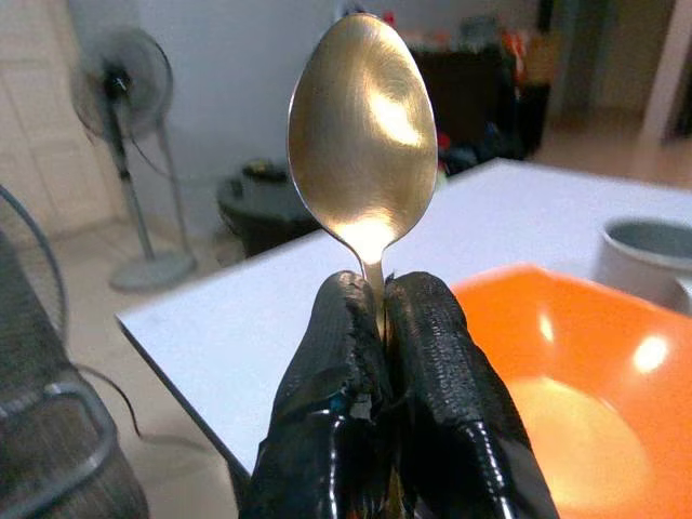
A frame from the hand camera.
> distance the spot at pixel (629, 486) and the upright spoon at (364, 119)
~24.0 centimeters
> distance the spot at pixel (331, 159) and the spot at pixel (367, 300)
~4.1 centimeters
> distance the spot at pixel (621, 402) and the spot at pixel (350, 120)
~25.0 centimeters
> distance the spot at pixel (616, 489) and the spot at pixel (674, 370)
~7.3 centimeters
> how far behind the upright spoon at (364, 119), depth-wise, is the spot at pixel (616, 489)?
That's about 11.6 centimeters.
